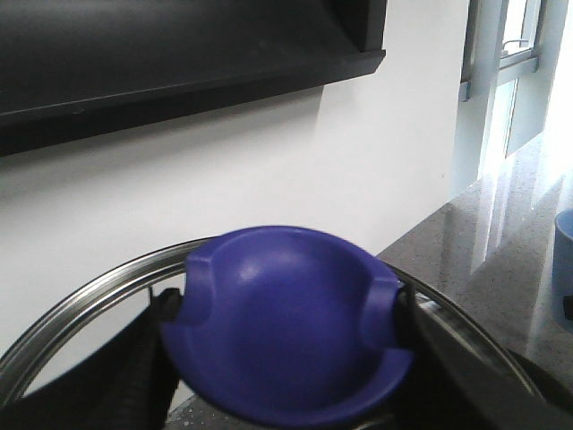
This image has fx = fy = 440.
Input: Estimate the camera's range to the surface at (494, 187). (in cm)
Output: About 93.3 centimeters from the camera.
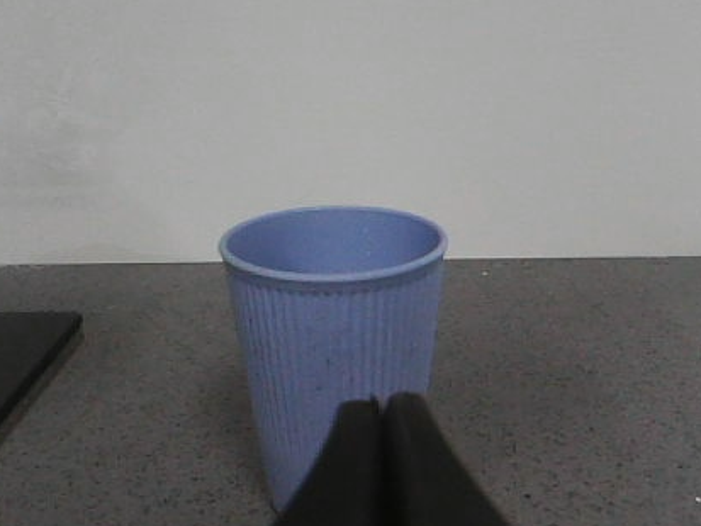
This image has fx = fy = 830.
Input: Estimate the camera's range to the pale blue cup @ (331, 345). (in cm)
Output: About 27.0 centimeters from the camera.
